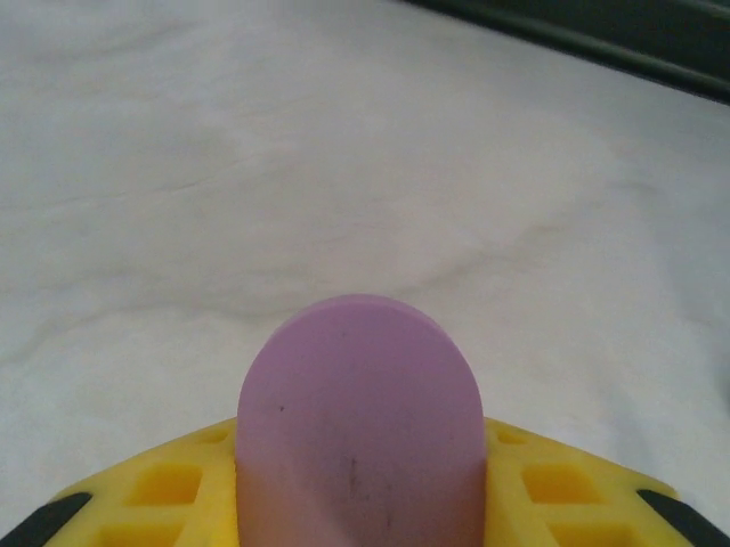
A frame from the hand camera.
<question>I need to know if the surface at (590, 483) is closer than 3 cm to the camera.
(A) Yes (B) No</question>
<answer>B</answer>
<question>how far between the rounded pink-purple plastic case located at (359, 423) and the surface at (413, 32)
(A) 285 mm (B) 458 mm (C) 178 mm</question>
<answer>C</answer>
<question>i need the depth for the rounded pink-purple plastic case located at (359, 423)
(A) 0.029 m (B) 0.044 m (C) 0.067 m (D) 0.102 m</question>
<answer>C</answer>
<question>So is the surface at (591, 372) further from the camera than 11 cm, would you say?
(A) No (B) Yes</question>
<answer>B</answer>
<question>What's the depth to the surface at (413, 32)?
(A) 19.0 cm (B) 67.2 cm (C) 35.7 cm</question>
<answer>A</answer>
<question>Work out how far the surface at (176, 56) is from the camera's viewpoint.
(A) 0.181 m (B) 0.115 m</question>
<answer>A</answer>
